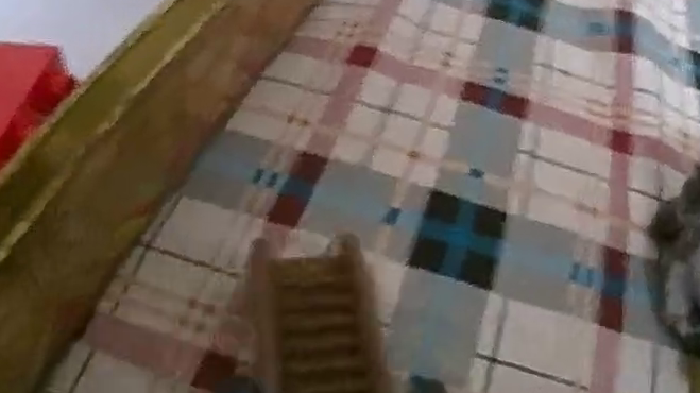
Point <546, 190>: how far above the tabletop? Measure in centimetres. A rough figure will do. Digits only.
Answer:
0
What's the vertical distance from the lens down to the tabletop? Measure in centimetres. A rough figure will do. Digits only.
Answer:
13
